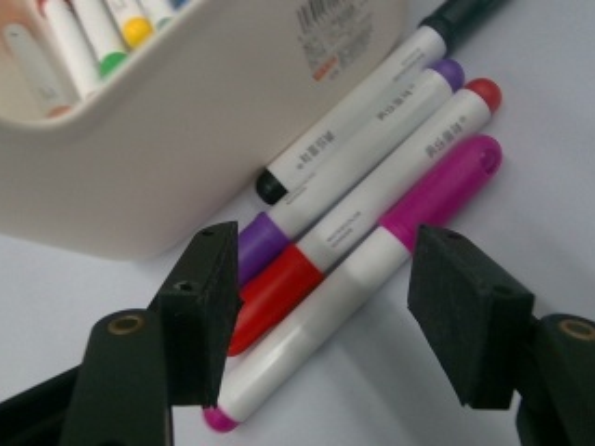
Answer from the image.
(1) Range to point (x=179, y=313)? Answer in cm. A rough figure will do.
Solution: 7 cm
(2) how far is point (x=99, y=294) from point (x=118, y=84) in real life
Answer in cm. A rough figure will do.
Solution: 11 cm
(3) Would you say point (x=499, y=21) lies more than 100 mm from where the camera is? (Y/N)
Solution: Y
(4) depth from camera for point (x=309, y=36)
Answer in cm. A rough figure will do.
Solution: 12 cm
